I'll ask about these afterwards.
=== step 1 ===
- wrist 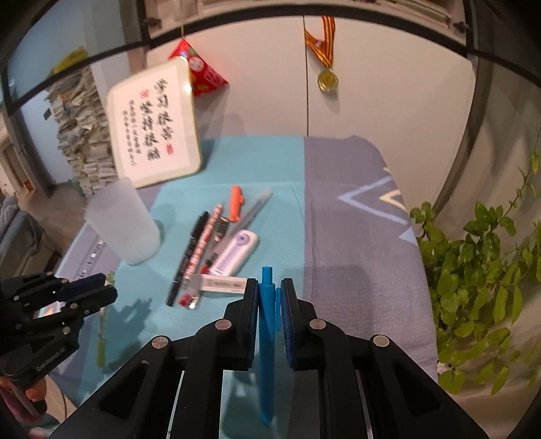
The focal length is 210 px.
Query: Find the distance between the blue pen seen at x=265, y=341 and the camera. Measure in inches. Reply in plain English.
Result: The camera is 4.1 inches from the blue pen seen at x=265, y=341.
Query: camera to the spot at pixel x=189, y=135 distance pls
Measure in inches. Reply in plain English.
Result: The camera is 12.9 inches from the spot at pixel x=189, y=135.
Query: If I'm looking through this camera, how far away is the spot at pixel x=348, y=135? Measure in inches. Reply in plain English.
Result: That's 21.8 inches.
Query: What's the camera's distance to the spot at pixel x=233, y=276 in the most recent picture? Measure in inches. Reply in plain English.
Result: Maybe 8.7 inches.
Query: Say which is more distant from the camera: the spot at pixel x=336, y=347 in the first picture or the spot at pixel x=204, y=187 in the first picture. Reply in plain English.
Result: the spot at pixel x=204, y=187 in the first picture
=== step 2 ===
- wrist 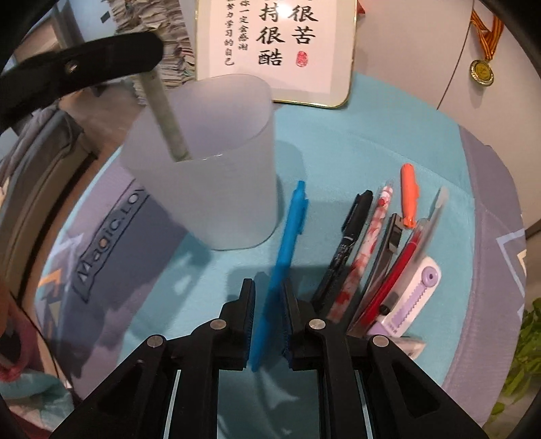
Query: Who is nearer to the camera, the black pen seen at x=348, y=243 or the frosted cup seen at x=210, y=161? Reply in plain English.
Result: The frosted cup sits closer.
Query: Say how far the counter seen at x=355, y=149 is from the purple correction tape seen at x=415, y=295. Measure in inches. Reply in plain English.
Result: It's about 5.6 inches.
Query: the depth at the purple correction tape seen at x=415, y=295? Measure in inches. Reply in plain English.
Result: Close to 4.4 inches.
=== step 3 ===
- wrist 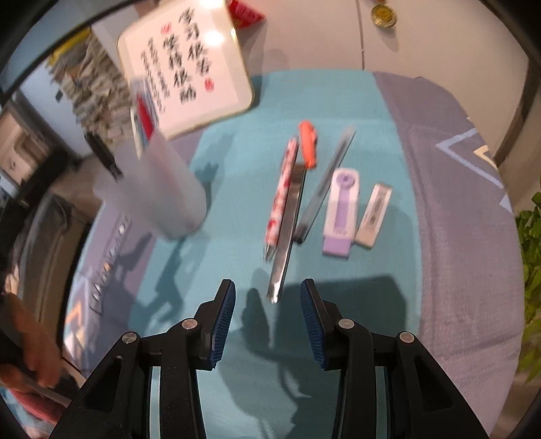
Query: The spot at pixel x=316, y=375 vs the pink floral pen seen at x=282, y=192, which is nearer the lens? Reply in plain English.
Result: Closer: the spot at pixel x=316, y=375
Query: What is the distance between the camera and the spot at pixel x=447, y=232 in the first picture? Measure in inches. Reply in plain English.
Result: Close to 24.4 inches.
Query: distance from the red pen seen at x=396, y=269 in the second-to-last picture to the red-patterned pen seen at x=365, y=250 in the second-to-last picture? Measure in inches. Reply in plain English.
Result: Estimated: 1.1 inches.
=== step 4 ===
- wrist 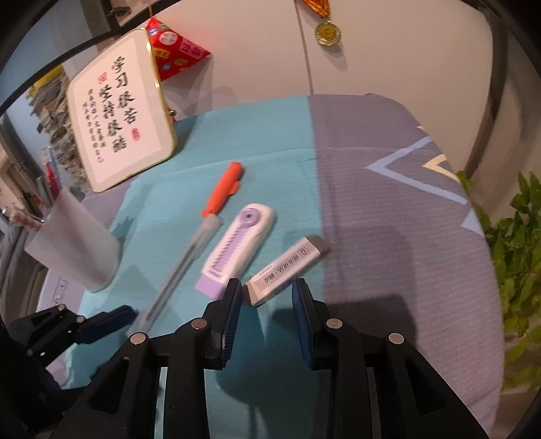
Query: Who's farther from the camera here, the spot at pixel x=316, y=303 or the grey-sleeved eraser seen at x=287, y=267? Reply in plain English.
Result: The grey-sleeved eraser seen at x=287, y=267 is farther.
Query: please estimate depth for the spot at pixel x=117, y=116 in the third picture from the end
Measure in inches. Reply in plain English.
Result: 48.3 inches or so.
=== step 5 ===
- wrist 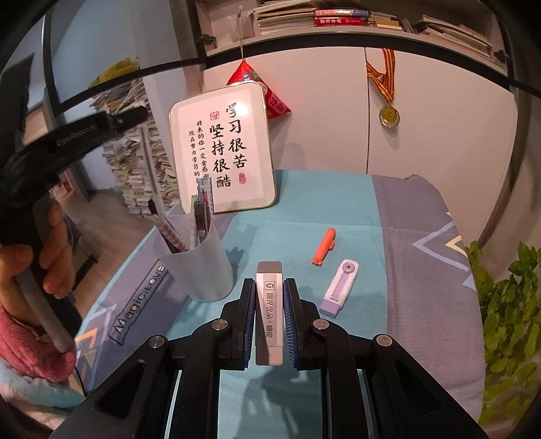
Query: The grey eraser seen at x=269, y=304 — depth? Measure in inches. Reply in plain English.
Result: The depth is 4.3 inches.
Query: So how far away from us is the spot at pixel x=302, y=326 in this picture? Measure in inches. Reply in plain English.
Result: The depth is 3.1 inches.
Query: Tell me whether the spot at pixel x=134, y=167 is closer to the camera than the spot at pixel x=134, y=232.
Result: yes
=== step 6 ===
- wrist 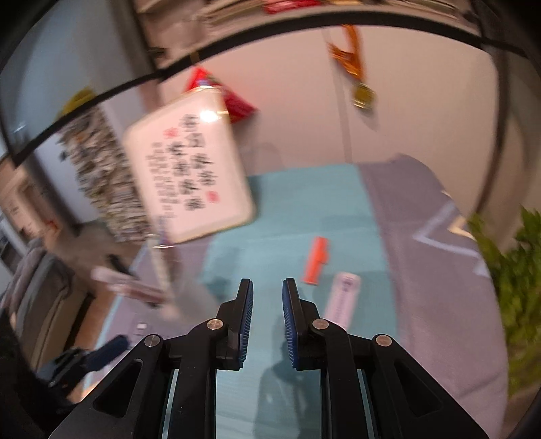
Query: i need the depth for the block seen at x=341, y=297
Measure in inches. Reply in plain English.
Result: It's roughly 8.1 inches from the lens.
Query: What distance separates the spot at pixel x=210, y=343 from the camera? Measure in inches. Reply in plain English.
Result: That's 2.6 inches.
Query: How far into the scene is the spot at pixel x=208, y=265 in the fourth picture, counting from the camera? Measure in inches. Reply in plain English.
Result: 5.3 inches from the camera.
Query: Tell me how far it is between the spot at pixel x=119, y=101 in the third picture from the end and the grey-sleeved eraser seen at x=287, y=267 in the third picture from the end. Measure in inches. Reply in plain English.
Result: Roughly 12.9 inches.
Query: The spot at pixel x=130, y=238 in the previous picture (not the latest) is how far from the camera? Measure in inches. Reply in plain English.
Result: 51.1 inches.
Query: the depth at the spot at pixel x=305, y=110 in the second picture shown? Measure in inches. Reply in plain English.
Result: 8.1 inches from the camera.
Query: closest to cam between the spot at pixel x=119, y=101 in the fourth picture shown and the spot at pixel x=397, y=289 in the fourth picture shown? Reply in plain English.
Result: The spot at pixel x=397, y=289 in the fourth picture shown, it seems.
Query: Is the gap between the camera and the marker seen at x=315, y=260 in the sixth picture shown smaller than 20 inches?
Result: yes
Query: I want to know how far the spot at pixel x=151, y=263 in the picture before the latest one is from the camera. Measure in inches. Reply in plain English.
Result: Roughly 12.5 inches.
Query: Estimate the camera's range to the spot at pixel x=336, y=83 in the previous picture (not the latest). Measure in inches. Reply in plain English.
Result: It's about 17.2 inches away.
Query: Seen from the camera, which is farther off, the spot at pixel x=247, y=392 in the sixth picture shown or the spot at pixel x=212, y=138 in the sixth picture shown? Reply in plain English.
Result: That's the spot at pixel x=212, y=138 in the sixth picture shown.
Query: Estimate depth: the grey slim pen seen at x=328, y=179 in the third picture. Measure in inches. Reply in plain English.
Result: Looks like 7.0 inches.
